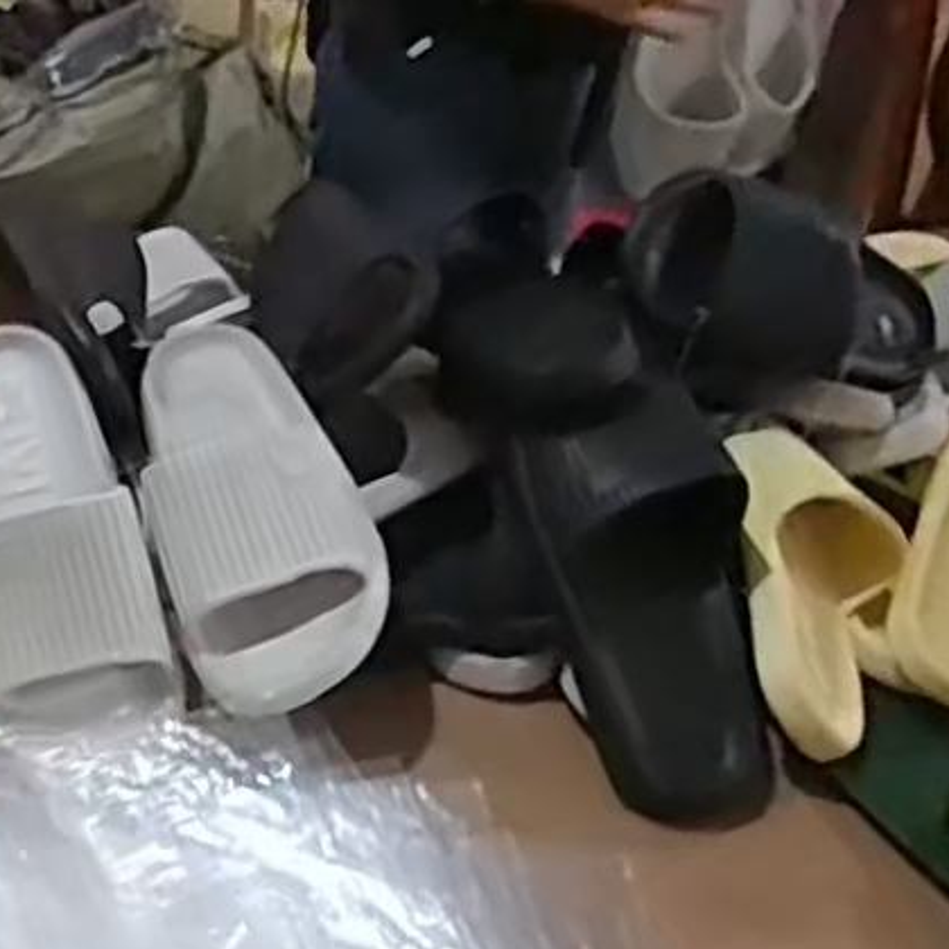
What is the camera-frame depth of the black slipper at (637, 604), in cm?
78.4
